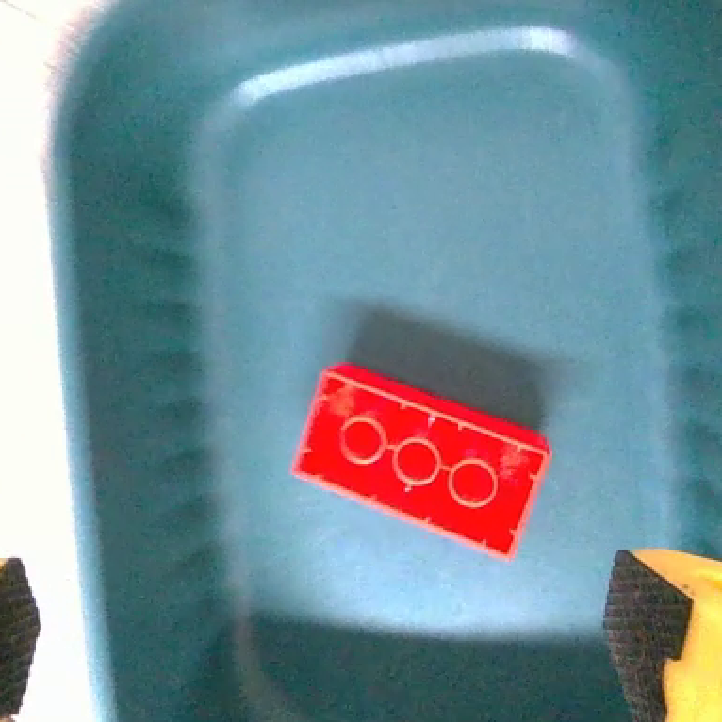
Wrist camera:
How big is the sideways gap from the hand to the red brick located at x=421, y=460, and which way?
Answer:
Around 29 mm to the right.
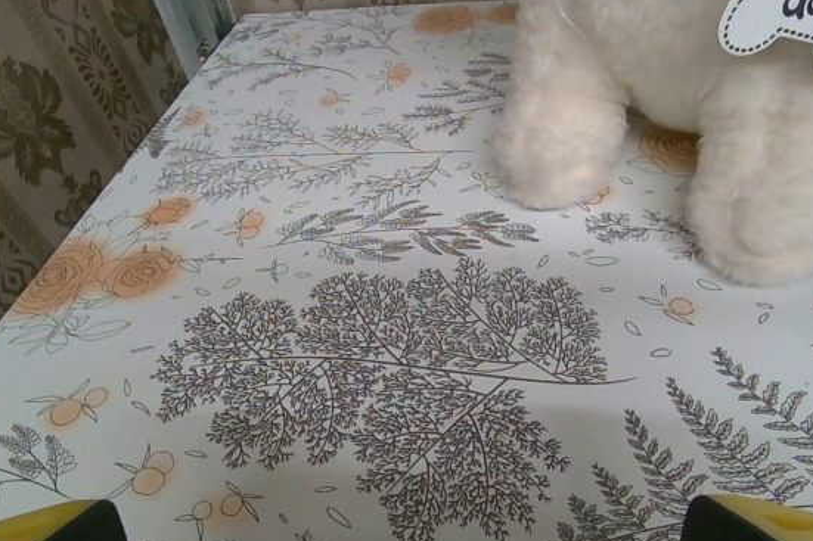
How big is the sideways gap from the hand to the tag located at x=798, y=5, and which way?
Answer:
Around 104 mm to the right.
